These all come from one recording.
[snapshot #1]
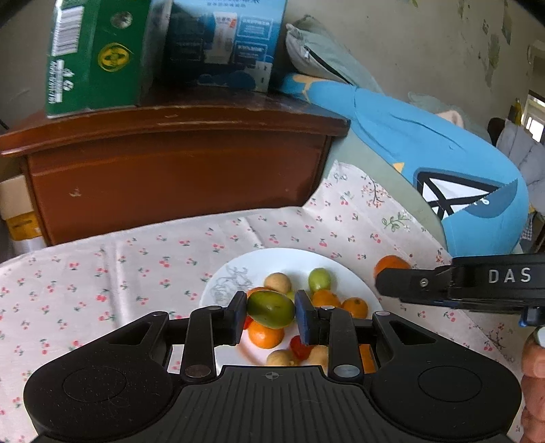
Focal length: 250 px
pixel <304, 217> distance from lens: 16.4 in
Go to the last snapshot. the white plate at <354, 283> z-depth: 12.0 in
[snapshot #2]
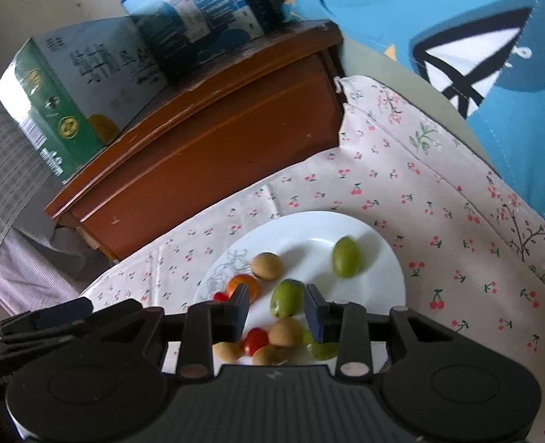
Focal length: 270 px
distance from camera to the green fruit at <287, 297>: 8.6 in
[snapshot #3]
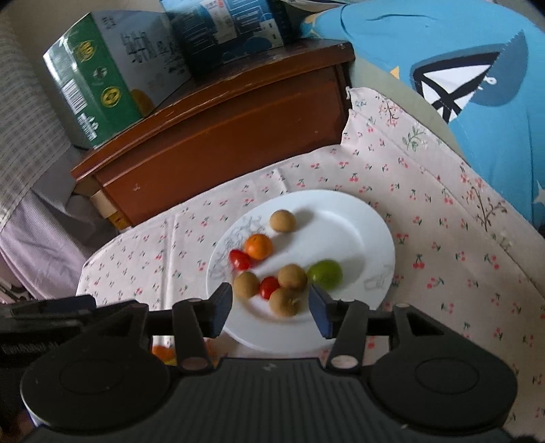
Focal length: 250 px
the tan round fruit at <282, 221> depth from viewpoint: 11.3 in
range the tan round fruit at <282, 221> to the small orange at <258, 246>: 1.6 in
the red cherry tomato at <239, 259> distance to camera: 11.0 in
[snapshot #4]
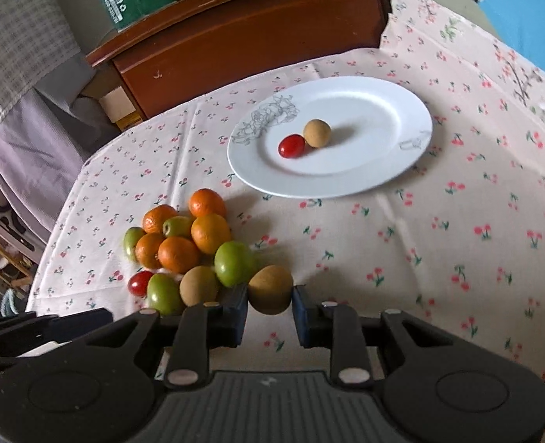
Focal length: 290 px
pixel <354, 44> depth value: 15.1 in
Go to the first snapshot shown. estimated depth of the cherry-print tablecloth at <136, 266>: 10.7 in
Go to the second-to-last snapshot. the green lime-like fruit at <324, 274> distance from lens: 8.7 in
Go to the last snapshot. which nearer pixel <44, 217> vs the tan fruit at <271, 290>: the tan fruit at <271, 290>
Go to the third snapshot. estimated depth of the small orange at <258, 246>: 10.9 in
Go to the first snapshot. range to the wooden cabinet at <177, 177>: 12.1 in
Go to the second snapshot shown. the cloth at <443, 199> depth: 8.0 in
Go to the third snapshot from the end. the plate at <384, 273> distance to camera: 8.2 in
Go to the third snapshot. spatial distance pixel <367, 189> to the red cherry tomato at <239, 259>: 7.4 in
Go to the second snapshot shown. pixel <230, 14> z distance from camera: 14.9 in
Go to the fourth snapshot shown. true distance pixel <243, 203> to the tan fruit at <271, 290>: 5.2 in
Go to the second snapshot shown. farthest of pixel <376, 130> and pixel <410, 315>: pixel <376, 130>
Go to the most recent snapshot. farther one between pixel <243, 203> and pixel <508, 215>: pixel <243, 203>
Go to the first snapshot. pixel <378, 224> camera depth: 13.6 in
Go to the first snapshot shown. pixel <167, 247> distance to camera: 12.0 in
